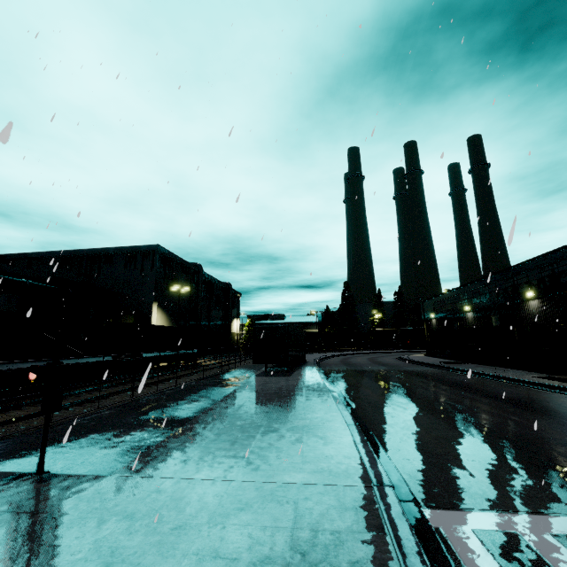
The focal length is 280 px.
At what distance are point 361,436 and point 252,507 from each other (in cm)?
398

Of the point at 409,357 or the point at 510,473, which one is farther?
the point at 409,357

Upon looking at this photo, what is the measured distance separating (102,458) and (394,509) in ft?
23.4

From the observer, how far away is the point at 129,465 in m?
5.96

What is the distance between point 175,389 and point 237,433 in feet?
33.7

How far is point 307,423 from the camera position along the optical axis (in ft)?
28.6

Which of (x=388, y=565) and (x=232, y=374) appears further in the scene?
(x=232, y=374)

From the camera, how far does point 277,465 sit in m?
5.84

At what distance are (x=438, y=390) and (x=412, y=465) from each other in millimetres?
10828

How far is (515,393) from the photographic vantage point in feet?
46.3

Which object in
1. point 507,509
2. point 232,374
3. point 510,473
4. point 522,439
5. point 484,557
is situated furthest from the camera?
point 232,374

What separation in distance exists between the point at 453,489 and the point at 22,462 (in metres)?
9.59

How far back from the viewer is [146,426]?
9.87 meters

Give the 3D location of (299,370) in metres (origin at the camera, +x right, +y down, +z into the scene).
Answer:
(1.33, 7.48, 24.30)

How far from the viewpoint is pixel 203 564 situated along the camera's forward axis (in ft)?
10.8

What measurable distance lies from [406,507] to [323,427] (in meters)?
3.81

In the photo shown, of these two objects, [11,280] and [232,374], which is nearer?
[232,374]

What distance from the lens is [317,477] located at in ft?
17.4

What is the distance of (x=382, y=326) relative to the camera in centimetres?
7481

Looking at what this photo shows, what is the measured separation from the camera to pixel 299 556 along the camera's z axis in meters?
3.37

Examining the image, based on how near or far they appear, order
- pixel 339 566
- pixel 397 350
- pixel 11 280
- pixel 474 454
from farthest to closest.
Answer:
1. pixel 397 350
2. pixel 11 280
3. pixel 474 454
4. pixel 339 566

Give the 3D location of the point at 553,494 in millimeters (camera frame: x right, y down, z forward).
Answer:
(4814, 3770, 5059)

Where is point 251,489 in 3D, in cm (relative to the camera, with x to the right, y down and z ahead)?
(-56, 358, 493)
